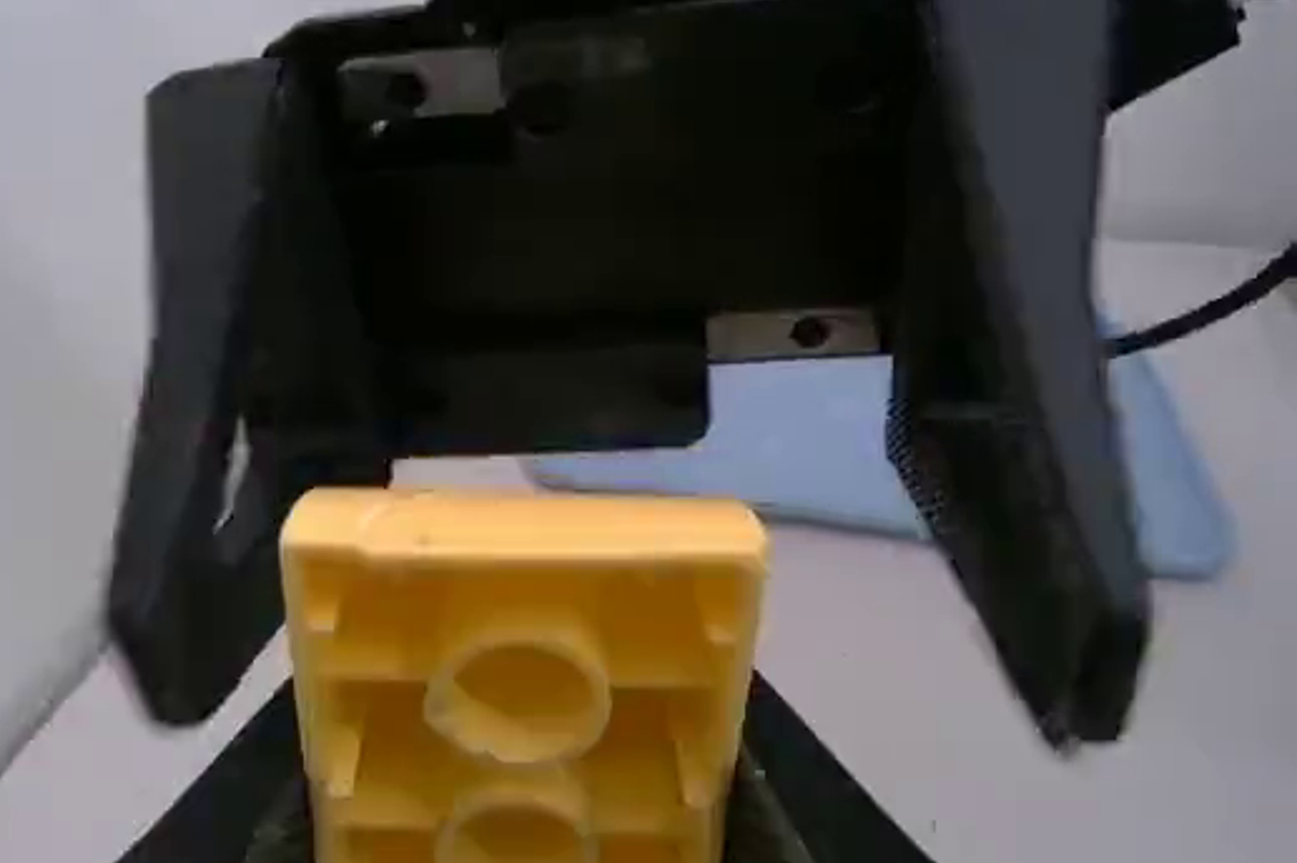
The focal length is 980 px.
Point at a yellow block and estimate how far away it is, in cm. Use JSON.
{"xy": [525, 666], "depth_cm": 6.9}
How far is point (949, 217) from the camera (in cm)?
10.1
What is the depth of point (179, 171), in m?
0.112
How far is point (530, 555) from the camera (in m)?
0.064
